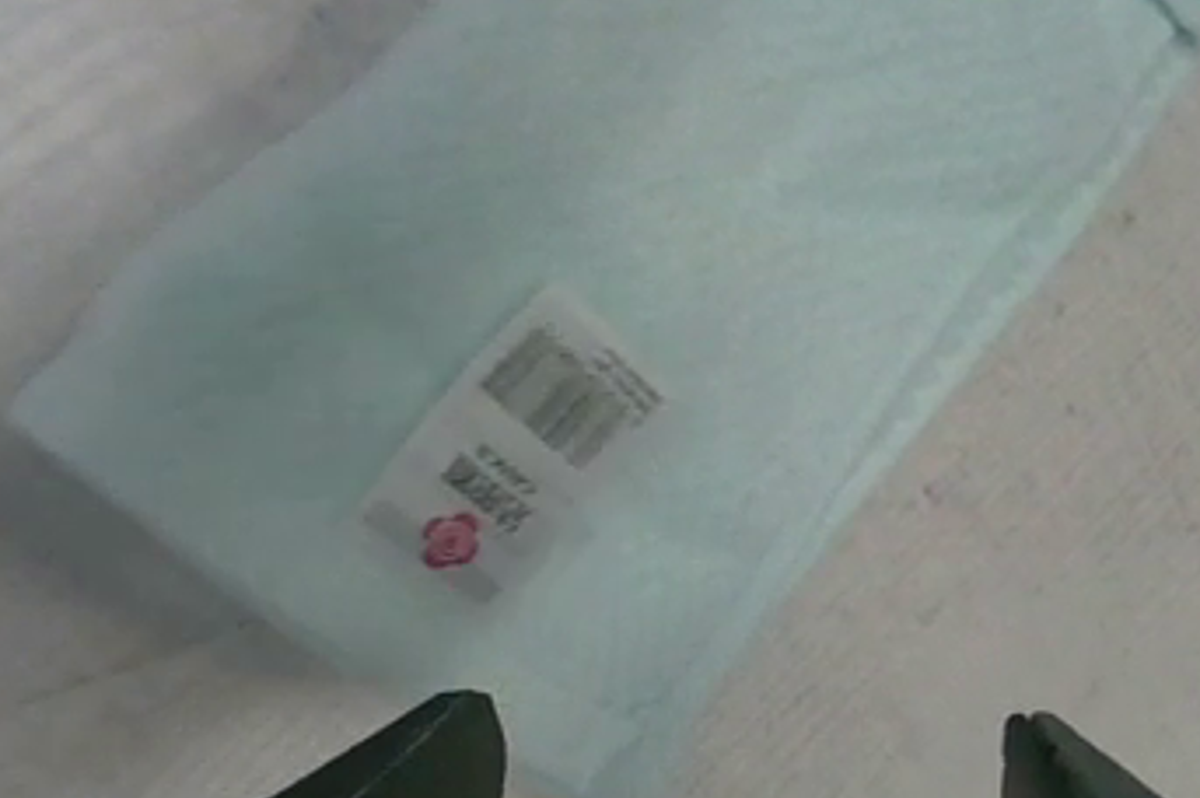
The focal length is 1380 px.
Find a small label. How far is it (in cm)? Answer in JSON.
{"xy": [484, 491], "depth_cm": 20.9}
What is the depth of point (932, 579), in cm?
26.6
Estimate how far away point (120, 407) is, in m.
0.176
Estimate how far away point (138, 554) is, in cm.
19.5
